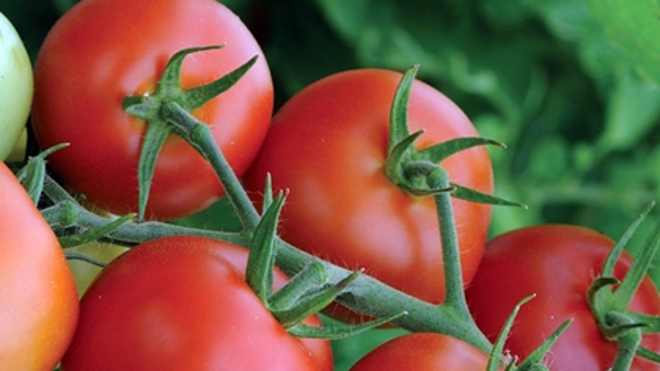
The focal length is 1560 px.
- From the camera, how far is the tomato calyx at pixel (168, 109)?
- 42.9 centimeters
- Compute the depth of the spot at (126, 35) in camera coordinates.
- 43.5 centimeters
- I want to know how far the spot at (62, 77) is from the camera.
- 44.0 centimeters
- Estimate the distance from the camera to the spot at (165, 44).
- 43.6 centimeters
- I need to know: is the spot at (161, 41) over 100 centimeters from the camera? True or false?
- False
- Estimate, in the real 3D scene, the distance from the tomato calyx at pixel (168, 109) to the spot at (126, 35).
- 2.5 centimeters
